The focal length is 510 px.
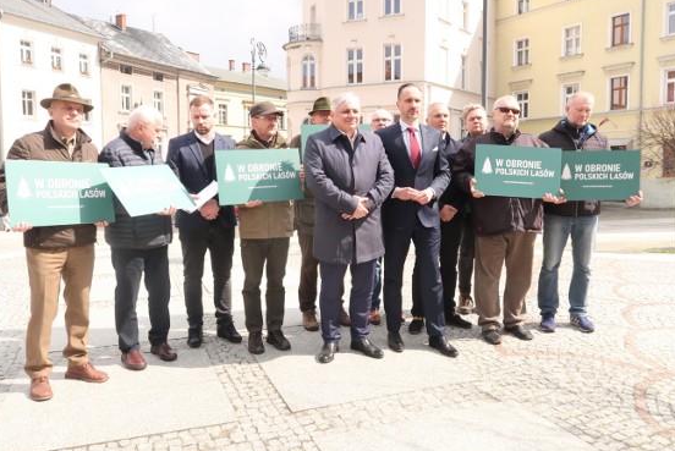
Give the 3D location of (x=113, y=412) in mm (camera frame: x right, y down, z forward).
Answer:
(-1604, 1336, 3644)

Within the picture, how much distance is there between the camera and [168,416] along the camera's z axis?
359cm

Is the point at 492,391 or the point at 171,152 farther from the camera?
the point at 171,152

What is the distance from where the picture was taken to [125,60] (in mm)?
37130

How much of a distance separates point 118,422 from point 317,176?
2397mm

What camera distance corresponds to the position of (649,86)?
93.6 feet

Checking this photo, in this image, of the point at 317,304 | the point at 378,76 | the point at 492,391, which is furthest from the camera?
the point at 378,76

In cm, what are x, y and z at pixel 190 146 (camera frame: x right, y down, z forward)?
(-143, -77, 489)

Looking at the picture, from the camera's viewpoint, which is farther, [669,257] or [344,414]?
[669,257]

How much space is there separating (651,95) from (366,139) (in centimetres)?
3005

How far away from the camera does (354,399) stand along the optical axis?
3.85 metres

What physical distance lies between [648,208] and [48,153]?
31429 mm

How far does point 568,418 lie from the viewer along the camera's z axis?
355 centimetres

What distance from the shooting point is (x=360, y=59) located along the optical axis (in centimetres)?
3123

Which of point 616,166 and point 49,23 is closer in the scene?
point 616,166

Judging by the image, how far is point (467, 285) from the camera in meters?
6.45

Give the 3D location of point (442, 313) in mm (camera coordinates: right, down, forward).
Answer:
(1025, 862, 5055)

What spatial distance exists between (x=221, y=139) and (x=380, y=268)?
2.58 metres

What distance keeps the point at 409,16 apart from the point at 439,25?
2.14 metres

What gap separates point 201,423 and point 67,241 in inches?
69.5

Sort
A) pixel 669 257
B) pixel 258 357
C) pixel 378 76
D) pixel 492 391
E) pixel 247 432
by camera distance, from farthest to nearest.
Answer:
pixel 378 76 → pixel 669 257 → pixel 258 357 → pixel 492 391 → pixel 247 432

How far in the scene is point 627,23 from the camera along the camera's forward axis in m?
29.5

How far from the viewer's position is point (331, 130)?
15.1ft
